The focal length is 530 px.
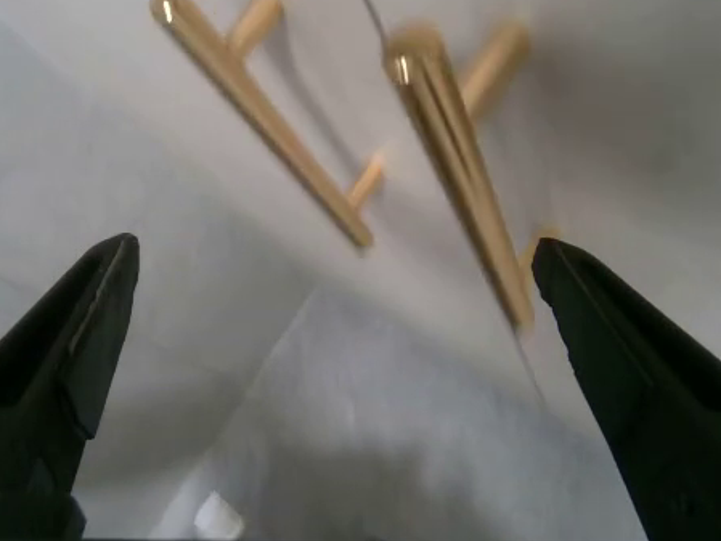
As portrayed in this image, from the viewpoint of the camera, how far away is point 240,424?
39.22 inches

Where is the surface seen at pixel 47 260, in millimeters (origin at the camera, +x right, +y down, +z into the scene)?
(-385, -12, 607)

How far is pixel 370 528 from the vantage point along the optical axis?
831 mm

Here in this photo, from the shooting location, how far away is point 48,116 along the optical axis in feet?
1.736

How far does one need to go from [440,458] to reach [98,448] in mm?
524

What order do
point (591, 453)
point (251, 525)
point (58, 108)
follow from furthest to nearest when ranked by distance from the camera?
point (251, 525) > point (591, 453) > point (58, 108)

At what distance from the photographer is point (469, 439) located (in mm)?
790

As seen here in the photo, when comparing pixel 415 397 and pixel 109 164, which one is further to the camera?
pixel 415 397

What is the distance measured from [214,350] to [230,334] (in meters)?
0.039

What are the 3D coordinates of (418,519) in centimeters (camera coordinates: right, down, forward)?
(8.4, 37.1, 79.9)

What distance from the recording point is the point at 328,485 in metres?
0.887

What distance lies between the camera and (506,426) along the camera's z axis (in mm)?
770

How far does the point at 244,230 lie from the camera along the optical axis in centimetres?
79.9

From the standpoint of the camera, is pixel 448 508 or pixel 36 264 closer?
pixel 36 264

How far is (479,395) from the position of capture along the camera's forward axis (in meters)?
0.799

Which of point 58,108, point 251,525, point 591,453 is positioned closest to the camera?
point 58,108

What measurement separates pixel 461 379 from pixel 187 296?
1.434 feet

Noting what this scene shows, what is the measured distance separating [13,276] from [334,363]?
53.0cm

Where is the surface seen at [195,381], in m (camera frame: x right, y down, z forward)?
(-0.284, 0.190, 0.877)

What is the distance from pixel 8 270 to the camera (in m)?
0.578

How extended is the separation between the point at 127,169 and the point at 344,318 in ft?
1.510

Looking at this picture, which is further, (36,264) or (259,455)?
(259,455)

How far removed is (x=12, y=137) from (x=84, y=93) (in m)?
0.089
